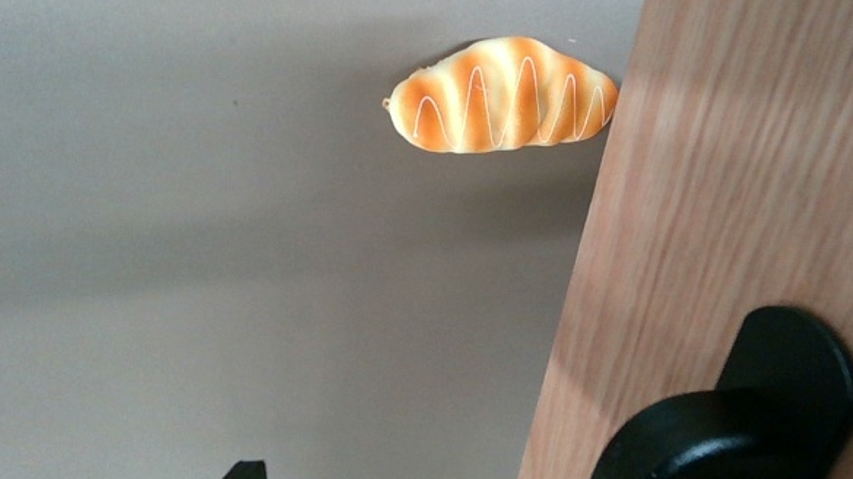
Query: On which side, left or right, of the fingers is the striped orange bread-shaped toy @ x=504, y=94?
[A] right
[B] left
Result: A
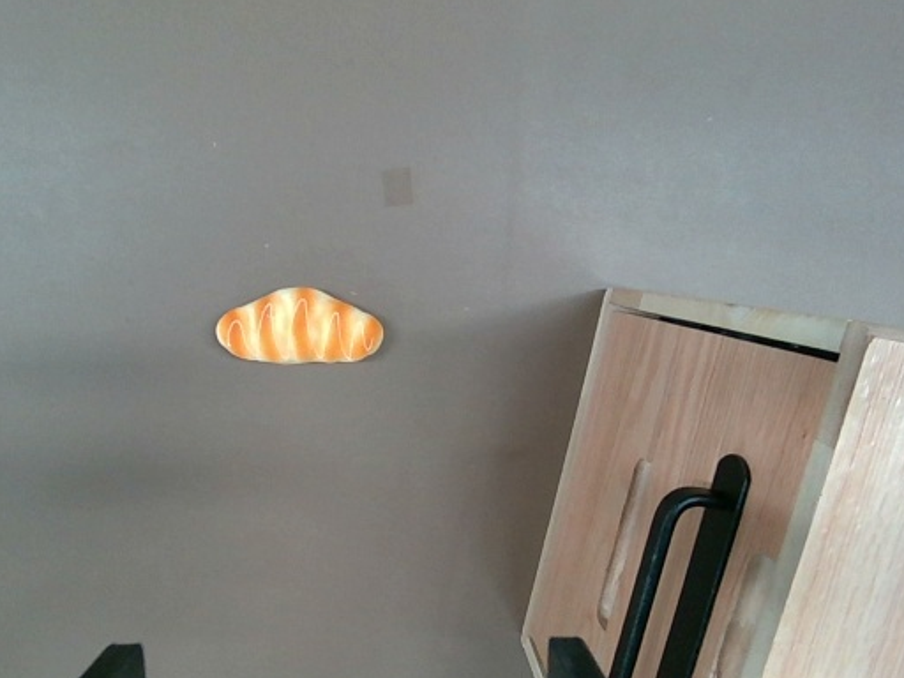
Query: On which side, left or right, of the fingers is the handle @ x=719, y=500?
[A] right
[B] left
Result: A
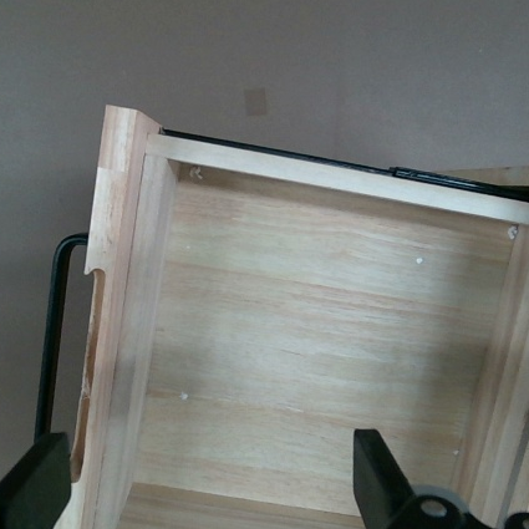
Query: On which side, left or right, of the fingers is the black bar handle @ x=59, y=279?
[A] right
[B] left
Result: B
